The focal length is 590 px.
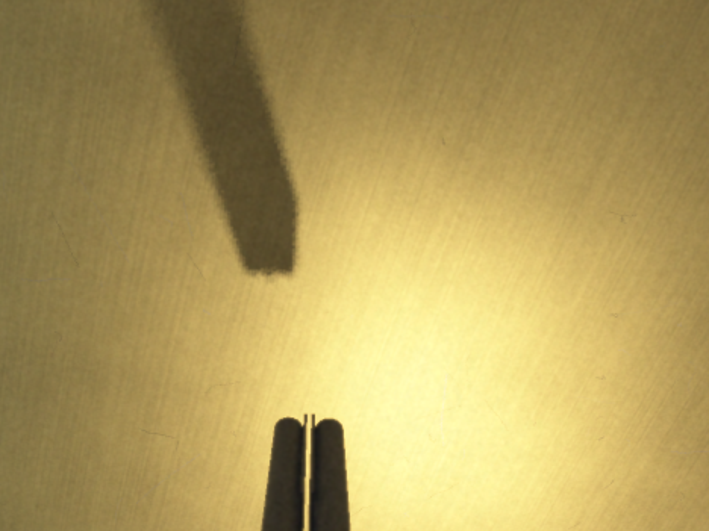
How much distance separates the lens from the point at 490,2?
0.115 m

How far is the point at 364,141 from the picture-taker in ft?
0.406

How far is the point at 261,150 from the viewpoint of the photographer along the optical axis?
0.123 m

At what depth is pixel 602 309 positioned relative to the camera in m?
0.141

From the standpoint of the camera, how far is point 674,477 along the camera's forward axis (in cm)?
16.0

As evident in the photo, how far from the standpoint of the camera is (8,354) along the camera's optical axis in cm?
13.7

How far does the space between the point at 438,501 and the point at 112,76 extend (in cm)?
13.1

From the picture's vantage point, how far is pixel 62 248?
12.9 centimetres

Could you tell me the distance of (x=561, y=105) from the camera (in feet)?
0.404

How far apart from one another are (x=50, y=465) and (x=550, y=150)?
145mm

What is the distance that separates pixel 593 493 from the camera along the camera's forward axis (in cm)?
16.0

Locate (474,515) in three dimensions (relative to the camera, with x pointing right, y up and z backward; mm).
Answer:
(33, -68, -161)

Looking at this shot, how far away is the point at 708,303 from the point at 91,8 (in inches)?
5.84

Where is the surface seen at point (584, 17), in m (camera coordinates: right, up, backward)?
(0.044, 0.048, -0.117)

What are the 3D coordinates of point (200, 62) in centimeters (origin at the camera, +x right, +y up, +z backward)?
(-3.1, 4.1, -11.6)
